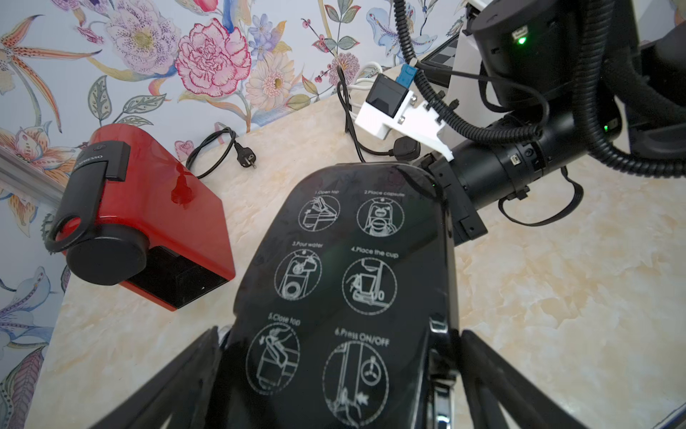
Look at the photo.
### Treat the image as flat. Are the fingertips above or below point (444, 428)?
above

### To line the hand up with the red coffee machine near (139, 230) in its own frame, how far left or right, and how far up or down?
left 214 mm / down 46 mm

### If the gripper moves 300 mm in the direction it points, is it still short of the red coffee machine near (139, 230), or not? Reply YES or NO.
NO

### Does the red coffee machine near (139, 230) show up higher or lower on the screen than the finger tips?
higher

